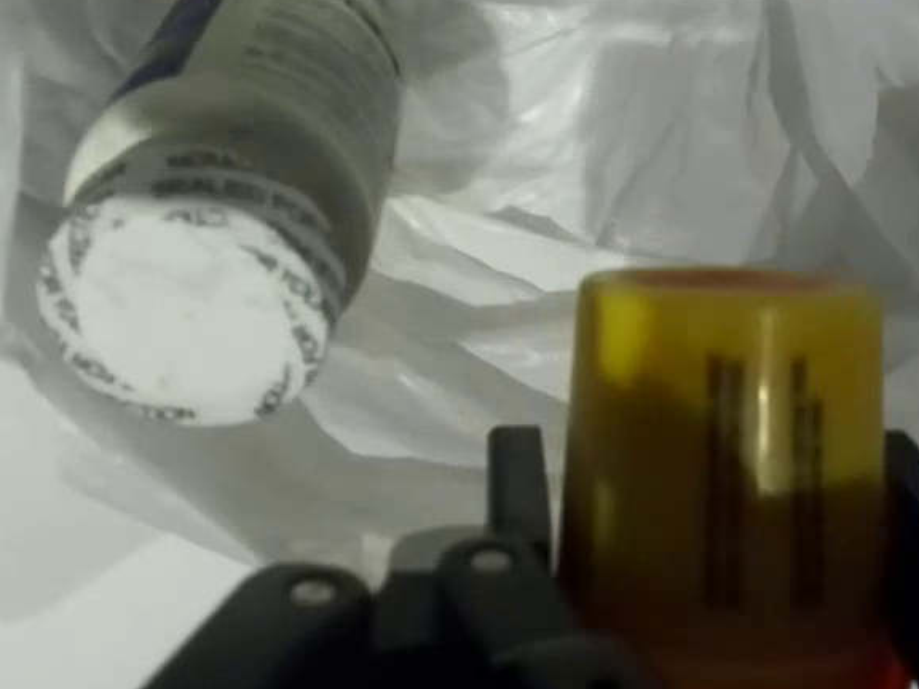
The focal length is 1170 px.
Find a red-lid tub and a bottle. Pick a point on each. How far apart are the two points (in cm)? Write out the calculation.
Red-lid tub: pixel (723, 461), depth ≈ 14.5 cm
Bottle: pixel (243, 177), depth ≈ 15.3 cm
Offset in the image plane ≈ 7.1 cm
Depth offset = 15.3 - 14.5 = 0.8 cm
Straight-line distance = √(offset in the image plane² + depth offset²) = √(7.1² + 0.8²) = 7.1 cm
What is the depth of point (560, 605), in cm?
11.7
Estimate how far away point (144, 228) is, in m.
0.148
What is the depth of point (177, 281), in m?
0.152
